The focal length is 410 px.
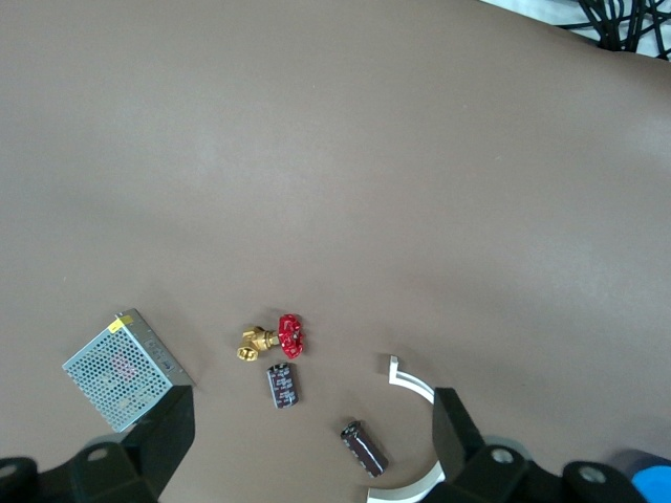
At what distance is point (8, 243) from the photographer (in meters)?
0.524

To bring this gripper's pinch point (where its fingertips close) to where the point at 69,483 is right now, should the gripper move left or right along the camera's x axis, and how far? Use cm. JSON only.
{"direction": "left", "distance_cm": 5.5}

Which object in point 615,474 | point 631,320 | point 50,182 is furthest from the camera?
point 50,182

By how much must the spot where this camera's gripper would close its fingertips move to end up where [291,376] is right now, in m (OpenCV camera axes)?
(-0.047, 0.086, 0.333)

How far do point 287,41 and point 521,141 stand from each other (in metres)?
0.296

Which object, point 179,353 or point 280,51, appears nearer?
point 280,51

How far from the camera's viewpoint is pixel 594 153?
1.501 feet

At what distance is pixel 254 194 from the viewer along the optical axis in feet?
1.620

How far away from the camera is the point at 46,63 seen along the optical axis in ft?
1.643

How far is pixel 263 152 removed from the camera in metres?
0.489

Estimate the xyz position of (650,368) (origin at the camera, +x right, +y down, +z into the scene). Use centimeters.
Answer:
(36.5, 13.2, 47.2)

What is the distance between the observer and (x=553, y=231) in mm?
468

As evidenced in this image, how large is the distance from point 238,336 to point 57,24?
17.51 inches

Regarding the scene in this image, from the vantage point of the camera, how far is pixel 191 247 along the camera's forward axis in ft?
1.659

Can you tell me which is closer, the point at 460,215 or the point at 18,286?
the point at 460,215

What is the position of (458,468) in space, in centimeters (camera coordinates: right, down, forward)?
(3.4, 6.0, 11.4)

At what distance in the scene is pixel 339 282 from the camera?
0.494 metres

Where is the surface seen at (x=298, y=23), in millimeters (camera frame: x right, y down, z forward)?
(-48, -272, 473)

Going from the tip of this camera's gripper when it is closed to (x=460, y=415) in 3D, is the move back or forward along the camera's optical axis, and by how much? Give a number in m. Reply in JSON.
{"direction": "back", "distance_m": 0.037}

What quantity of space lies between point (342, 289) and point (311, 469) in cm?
23.7

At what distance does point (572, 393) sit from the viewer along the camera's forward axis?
18.96 inches

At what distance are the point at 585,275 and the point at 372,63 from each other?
0.349 metres

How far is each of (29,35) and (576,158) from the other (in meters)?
0.673

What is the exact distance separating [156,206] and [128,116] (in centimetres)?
11.6

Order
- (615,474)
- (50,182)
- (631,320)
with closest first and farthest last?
1. (615,474)
2. (631,320)
3. (50,182)

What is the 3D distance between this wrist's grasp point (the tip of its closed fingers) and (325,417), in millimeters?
373
